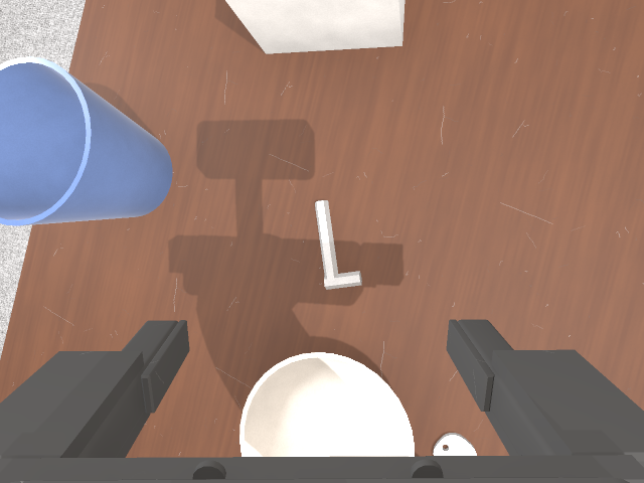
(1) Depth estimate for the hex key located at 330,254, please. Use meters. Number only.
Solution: 0.262
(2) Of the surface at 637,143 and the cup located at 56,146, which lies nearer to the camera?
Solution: surface at 637,143
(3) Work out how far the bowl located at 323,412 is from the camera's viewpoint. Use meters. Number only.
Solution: 0.263
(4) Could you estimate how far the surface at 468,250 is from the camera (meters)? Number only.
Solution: 0.251
